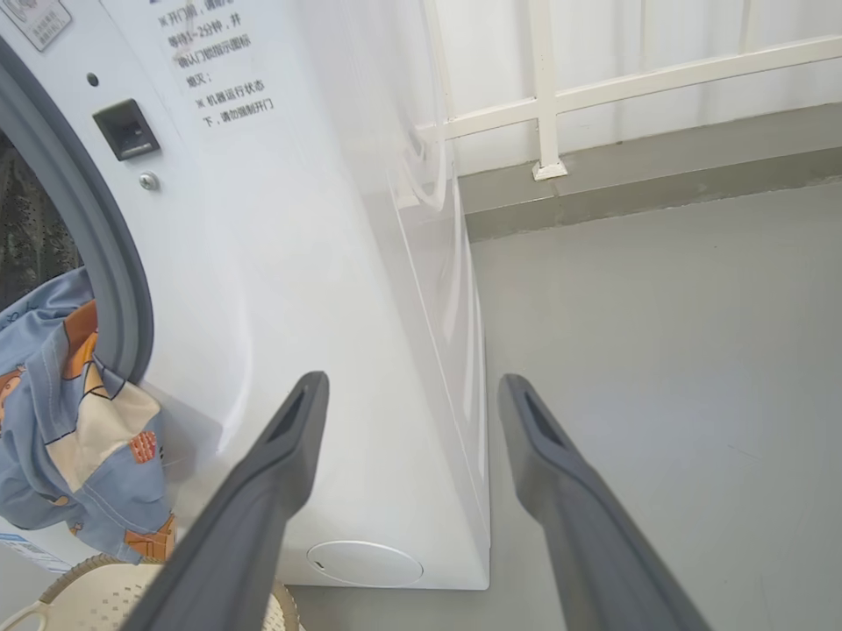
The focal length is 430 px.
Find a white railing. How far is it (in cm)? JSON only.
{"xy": [541, 87], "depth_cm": 77.2}
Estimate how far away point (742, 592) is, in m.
0.333
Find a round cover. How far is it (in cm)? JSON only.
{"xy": [365, 562], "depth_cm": 36.3}
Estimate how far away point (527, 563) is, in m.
0.401
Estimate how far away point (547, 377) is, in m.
0.575
